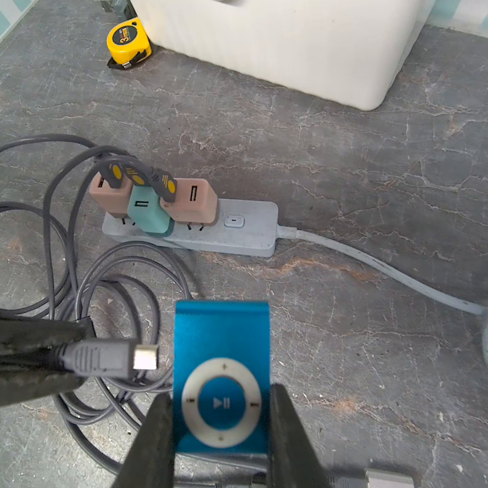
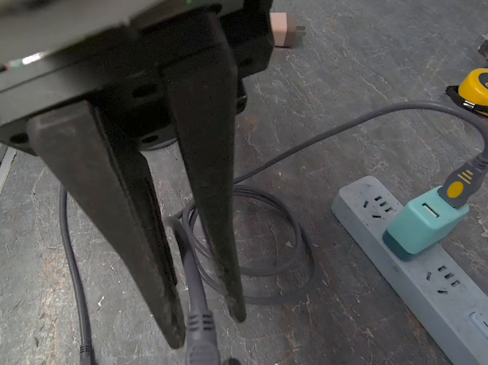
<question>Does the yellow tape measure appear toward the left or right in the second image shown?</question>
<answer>right</answer>
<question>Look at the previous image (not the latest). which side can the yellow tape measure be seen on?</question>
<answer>left</answer>
